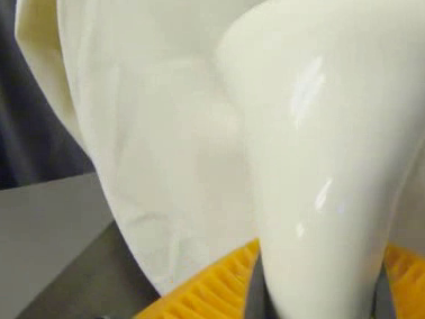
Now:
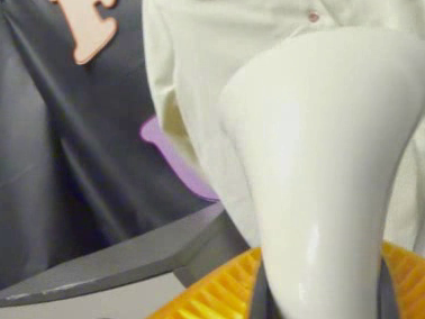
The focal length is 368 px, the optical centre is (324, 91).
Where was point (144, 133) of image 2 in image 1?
hidden
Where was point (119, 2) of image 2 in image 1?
out of view
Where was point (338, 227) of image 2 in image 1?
moved
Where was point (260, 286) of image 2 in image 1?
on the gripper
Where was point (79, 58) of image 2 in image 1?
out of view
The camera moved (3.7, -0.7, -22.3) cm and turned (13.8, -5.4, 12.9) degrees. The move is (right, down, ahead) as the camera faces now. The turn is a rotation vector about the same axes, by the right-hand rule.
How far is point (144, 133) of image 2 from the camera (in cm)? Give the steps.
Same point in image 1: hidden, so can't triangulate
Depth: about 76.7 cm
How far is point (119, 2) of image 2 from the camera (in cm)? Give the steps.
Same point in image 1: out of view, so can't triangulate
Depth: about 78.5 cm
